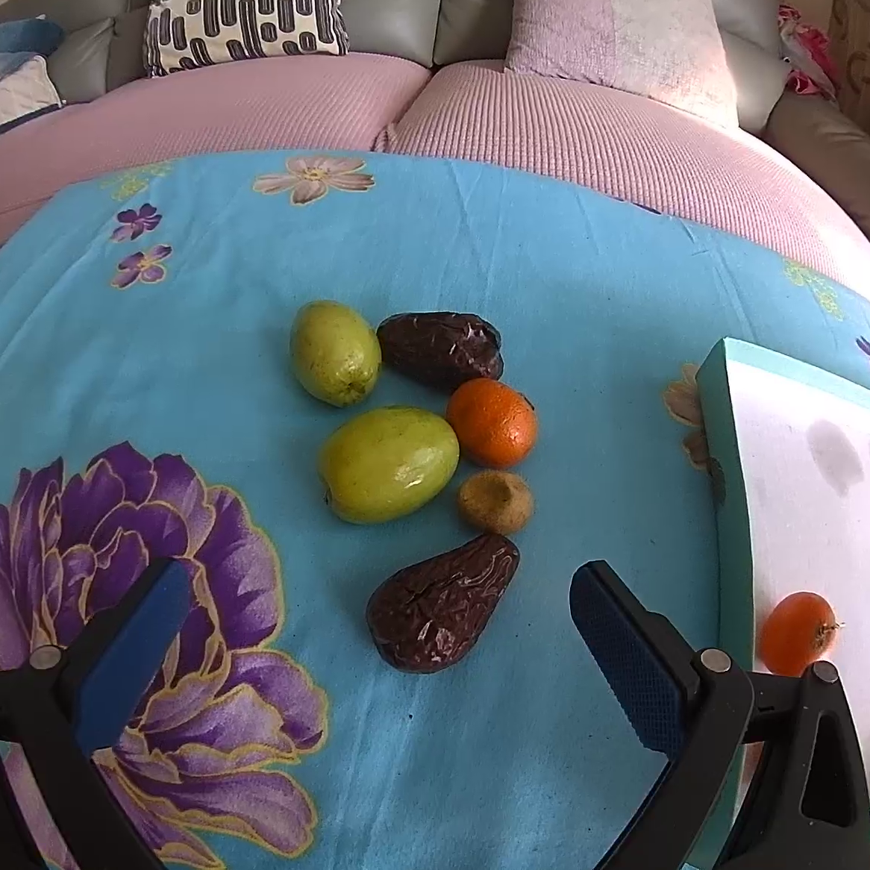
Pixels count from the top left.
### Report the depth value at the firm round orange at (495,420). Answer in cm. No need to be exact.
16

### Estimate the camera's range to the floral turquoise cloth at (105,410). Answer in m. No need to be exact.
0.19

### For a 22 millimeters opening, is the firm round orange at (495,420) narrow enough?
no

